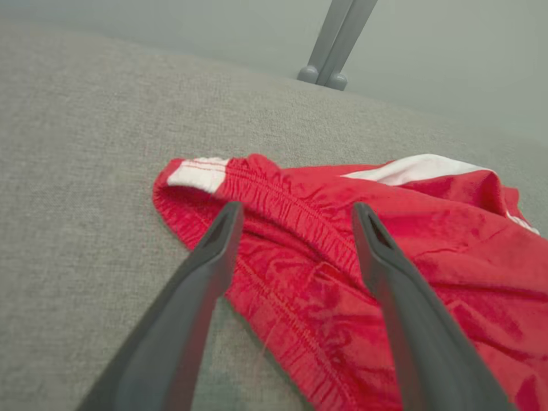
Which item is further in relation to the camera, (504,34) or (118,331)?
(504,34)

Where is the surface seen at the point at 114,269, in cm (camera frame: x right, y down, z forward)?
(-7.3, 2.9, 13.0)

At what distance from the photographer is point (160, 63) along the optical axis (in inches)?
9.11

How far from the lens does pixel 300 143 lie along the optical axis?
21.3cm

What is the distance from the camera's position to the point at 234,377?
4.73 inches

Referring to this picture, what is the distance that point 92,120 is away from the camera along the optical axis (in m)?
0.175

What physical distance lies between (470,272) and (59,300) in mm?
195

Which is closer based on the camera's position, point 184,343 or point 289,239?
point 184,343

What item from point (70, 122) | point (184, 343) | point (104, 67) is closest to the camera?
point (184, 343)

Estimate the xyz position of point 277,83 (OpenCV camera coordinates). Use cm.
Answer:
(0.4, -11.9, 26.7)

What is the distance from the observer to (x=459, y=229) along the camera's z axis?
16.0cm

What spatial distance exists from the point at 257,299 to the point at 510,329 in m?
0.134

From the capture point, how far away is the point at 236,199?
5.48 inches

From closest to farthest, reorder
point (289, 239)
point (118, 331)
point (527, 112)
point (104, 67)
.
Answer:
point (118, 331)
point (289, 239)
point (104, 67)
point (527, 112)

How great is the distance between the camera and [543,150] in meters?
0.375

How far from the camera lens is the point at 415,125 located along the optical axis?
0.293 meters

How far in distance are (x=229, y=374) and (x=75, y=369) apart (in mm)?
60

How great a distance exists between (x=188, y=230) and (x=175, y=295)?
8.1 centimetres

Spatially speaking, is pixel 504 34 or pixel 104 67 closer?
pixel 104 67

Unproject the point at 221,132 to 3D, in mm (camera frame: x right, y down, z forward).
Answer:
(-37, -53, 198)

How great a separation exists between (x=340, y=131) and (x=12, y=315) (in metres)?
0.235

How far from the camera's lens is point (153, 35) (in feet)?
1.608

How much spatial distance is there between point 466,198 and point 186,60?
25.6cm
